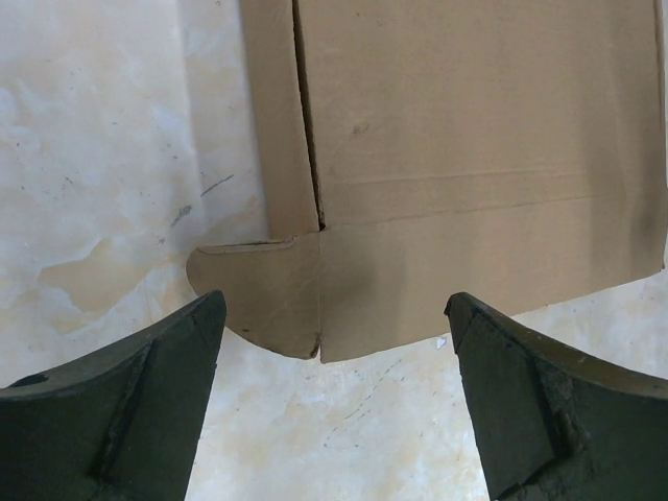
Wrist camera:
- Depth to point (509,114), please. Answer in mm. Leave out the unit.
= 203
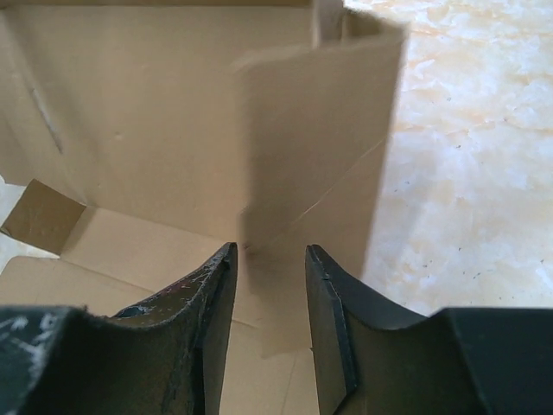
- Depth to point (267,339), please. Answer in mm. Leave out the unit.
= 254
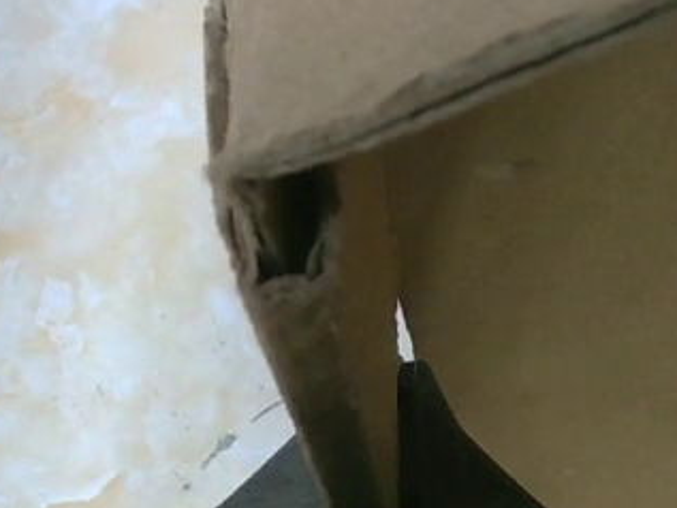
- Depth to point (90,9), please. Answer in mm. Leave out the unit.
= 331
